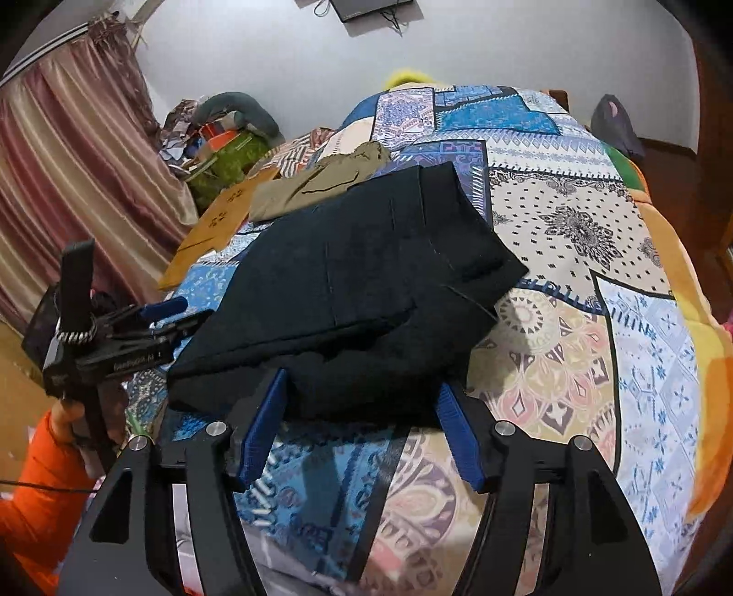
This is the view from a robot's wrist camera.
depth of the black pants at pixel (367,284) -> I'd estimate 14.0 centimeters.
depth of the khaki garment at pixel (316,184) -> I'd estimate 51.7 centimeters.
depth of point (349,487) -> I'd estimate 10.9 centimeters.
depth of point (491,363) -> I'd estimate 13.7 centimeters.
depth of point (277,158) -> I'd estimate 104.3 centimeters.
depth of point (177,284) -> I'd estimate 69.1 centimeters.
